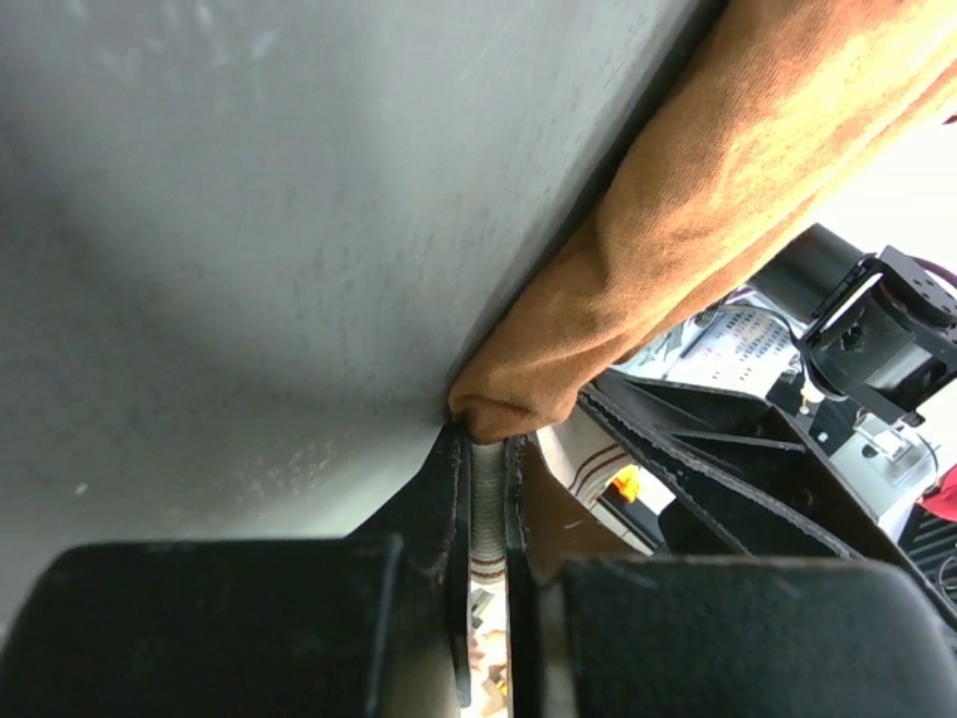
The off-center distance of the tan cloth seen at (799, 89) from the gripper centerline is 5 centimeters to the right.
